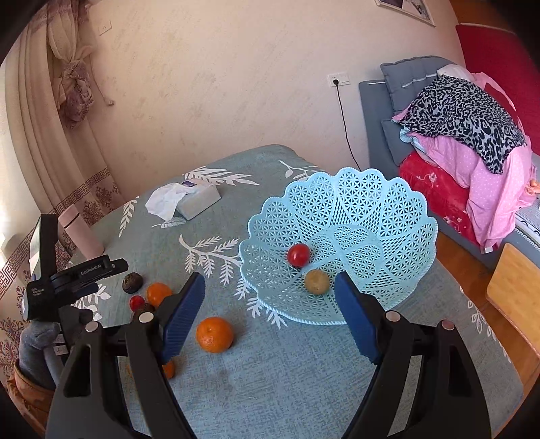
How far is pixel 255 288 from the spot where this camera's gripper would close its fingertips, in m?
0.07

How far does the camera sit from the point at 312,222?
290 mm

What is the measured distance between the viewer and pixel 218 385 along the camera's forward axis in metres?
0.15

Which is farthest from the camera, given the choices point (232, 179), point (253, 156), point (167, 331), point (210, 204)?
point (253, 156)

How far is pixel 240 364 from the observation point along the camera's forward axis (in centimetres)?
17.0

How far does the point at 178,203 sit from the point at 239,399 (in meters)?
0.36

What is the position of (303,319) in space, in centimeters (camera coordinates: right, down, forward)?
(2.8, 7.5, 14.5)

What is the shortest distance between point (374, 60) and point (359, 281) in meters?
1.69

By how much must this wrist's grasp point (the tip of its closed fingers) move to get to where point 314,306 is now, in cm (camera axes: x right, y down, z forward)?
(4.5, 4.7, 6.1)

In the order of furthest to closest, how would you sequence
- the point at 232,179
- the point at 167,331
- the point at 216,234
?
the point at 232,179, the point at 216,234, the point at 167,331

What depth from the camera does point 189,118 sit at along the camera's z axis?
3.243ft

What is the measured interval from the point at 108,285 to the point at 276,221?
361 millimetres

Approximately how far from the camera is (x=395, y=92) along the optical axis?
1010 millimetres

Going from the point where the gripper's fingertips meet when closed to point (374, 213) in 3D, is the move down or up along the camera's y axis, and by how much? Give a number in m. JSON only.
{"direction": "up", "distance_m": 0.047}

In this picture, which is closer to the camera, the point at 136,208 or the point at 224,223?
the point at 224,223

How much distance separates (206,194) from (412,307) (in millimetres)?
412

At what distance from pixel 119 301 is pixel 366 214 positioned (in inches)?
16.65

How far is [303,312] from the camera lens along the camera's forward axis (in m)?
0.17

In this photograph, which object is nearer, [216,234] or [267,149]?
[216,234]

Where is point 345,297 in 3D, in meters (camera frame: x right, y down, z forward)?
(0.039, 0.038, 0.095)

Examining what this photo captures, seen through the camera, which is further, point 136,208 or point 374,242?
point 136,208

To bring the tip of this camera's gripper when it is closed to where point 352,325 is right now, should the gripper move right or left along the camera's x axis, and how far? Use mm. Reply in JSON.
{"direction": "right", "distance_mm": 38}

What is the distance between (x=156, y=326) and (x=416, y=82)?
5.782 feet

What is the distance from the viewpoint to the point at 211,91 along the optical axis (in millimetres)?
947

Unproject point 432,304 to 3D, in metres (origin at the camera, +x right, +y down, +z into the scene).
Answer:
(0.162, 0.081, 0.144)

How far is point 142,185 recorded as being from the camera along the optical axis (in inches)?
42.17

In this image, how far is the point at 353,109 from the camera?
1.22 metres
